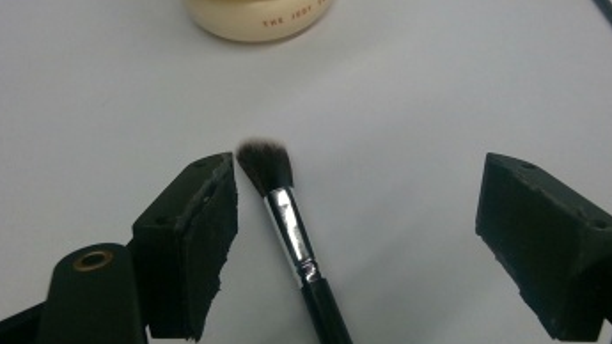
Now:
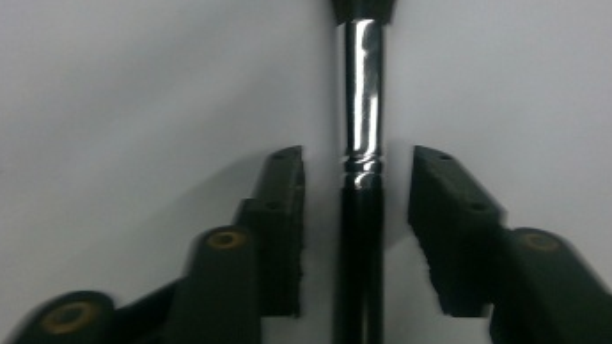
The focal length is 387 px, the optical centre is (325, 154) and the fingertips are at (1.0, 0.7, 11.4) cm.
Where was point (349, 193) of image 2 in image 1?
[306, 288]
